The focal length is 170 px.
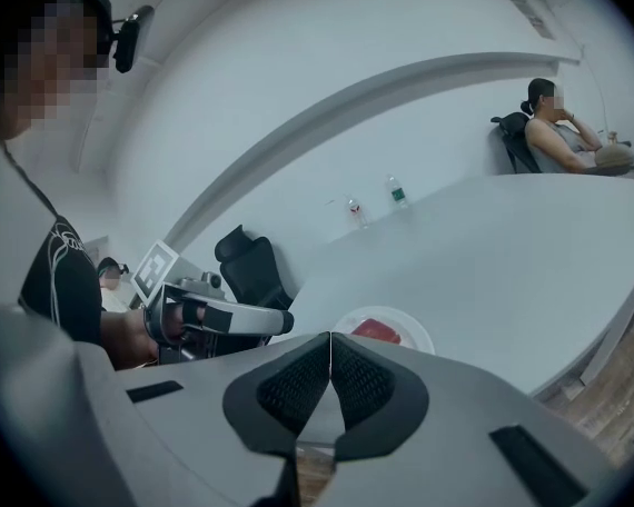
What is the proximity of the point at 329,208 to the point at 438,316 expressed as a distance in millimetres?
897

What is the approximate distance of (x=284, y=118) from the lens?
2.484 ft

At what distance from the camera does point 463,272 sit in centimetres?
22.4

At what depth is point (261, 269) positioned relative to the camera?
44.22 inches

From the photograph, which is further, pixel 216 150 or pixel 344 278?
pixel 216 150

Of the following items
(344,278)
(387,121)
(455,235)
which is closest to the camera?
(455,235)

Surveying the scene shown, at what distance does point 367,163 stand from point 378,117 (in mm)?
294

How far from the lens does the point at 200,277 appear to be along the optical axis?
197 millimetres

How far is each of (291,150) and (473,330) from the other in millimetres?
1126

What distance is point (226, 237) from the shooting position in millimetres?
1145

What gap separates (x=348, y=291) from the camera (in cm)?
39.1

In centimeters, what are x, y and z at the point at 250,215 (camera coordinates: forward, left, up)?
(112.4, 46.0, 26.5)

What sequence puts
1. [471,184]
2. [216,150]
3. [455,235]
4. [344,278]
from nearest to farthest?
[455,235] → [344,278] → [471,184] → [216,150]

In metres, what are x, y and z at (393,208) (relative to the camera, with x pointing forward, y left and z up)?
(0.922, -0.450, 0.271)

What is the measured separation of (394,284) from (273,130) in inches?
37.56

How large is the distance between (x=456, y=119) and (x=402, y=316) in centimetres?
123.8

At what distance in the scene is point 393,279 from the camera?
1.094 ft

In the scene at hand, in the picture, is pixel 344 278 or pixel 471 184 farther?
pixel 471 184

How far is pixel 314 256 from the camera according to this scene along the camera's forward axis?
112.8cm

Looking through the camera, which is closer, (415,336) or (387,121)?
(415,336)

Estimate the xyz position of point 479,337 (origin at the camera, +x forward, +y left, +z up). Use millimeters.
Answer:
(125, -178, -94)

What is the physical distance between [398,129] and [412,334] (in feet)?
3.501

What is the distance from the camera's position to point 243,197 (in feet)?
3.587
